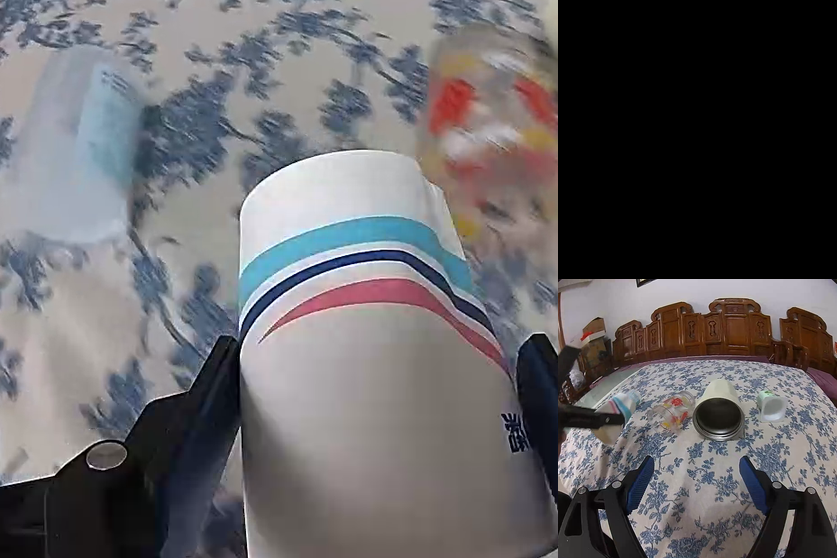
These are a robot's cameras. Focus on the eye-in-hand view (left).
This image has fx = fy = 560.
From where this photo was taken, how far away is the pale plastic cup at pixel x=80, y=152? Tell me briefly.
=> Estimated at 0.206 metres.
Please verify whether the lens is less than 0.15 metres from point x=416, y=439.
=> Yes
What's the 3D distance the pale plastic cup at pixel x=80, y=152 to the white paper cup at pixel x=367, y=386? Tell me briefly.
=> The distance is about 0.162 metres.
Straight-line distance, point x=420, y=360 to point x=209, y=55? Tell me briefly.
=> I'd say 0.246 metres.
